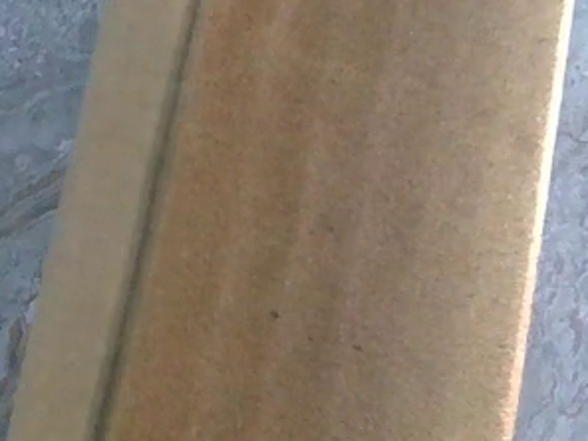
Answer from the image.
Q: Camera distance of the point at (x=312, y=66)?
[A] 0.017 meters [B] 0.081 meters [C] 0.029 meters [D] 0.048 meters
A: [B]
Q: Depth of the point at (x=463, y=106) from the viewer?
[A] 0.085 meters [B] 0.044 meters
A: [A]
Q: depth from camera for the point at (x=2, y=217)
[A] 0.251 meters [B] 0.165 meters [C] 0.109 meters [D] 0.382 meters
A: [A]
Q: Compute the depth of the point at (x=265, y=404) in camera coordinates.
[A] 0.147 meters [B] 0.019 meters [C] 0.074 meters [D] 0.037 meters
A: [C]
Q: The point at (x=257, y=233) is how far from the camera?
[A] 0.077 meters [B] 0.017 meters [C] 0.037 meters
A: [A]
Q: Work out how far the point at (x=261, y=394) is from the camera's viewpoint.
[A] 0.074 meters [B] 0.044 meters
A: [A]
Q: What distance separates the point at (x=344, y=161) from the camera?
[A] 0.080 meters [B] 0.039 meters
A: [A]
